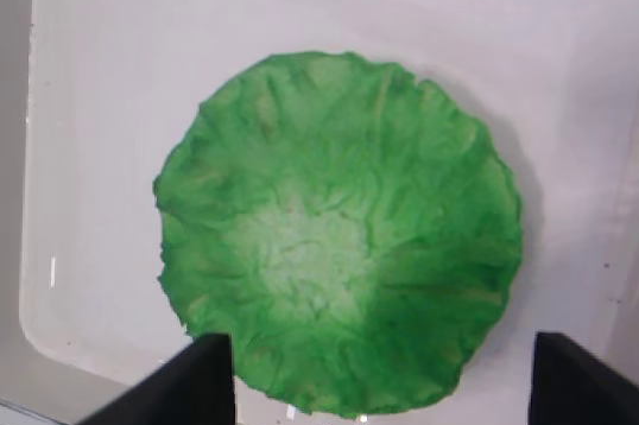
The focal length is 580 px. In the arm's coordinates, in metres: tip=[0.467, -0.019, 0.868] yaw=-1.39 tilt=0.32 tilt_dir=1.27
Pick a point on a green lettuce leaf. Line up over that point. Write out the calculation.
Green lettuce leaf: at (339, 208)
Spot straight below the gripper: (435, 289)
Offset right in the image ≈ -0.032 m
Offset up in the image ≈ 0.024 m
Image right, in the arm's axes = (cos(yaw), sin(yaw)) = (cos(-1.39), sin(-1.39)) = (0.180, -0.984)
Image up, in the arm's axes = (-sin(yaw), cos(yaw)) = (0.984, 0.180)
Move = offset right × image right + offset up × image up = -0.032 × (0.180, -0.984) + 0.024 × (0.984, 0.180) = (0.018, 0.036) m
Target = tip + move = (0.467, -0.019) + (0.018, 0.036) = (0.485, 0.017) m
Distance to move = √(0.018² + 0.036²) = 0.040 m
Already lined up (within 0.02 m)? 0.040 ≥ 0.02, so no
